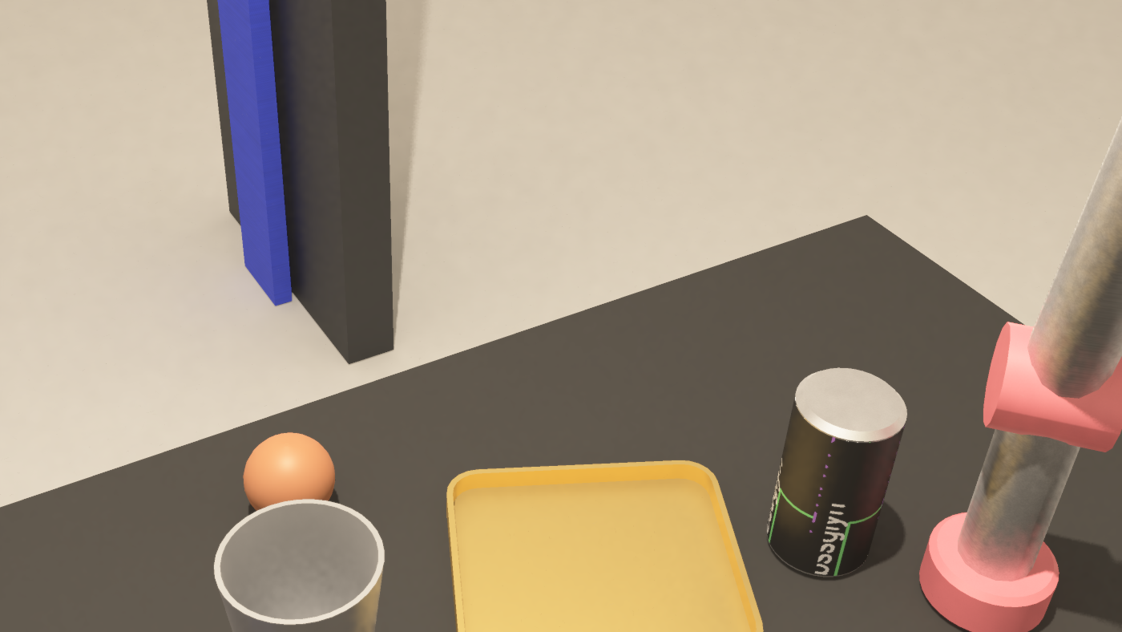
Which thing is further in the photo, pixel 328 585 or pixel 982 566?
pixel 982 566

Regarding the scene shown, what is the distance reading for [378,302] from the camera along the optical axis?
2.321 metres

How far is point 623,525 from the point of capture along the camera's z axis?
85.5cm

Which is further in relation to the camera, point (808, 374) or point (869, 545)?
point (808, 374)

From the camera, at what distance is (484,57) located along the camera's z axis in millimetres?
3385

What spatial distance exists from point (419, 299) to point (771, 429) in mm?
1650

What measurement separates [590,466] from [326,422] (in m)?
0.190

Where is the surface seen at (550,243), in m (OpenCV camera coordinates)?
(-0.021, -0.149, 2.717)

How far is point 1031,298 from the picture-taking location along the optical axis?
265.7 centimetres

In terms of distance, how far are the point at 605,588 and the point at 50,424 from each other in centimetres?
163.6

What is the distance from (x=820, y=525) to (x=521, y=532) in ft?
0.615

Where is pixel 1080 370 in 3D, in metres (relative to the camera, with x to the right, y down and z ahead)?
(0.269, 0.028, 0.685)

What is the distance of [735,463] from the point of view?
913mm

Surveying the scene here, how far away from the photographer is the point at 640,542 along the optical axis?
844mm

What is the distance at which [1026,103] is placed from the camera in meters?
3.352

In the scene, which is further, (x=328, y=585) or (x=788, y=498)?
(x=788, y=498)

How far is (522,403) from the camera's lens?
951 mm
